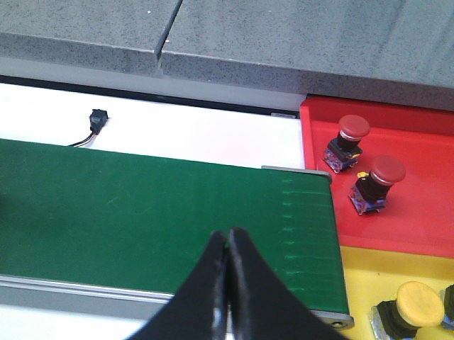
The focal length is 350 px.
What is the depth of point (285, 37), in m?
0.536
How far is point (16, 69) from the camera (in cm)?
55.7
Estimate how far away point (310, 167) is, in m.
0.442
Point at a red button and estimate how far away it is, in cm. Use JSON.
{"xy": [355, 127], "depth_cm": 43.2}
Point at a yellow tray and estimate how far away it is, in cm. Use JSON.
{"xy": [376, 273], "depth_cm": 38.5}
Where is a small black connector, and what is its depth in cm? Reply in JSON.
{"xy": [98, 117], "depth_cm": 50.9}
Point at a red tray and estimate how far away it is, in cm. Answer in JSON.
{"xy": [415, 223], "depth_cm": 43.0}
